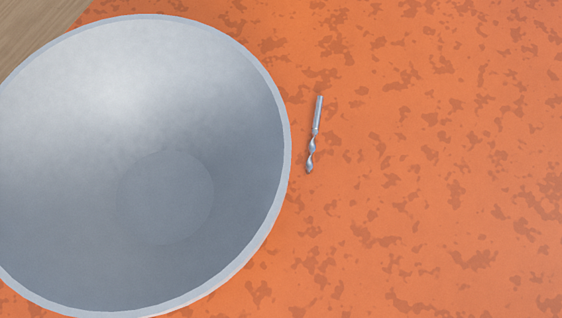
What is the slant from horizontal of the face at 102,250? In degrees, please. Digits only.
44
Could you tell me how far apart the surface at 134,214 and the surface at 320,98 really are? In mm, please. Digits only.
153
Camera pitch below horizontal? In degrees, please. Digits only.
68
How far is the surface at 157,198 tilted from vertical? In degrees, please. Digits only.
90
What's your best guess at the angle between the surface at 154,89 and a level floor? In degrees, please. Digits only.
52
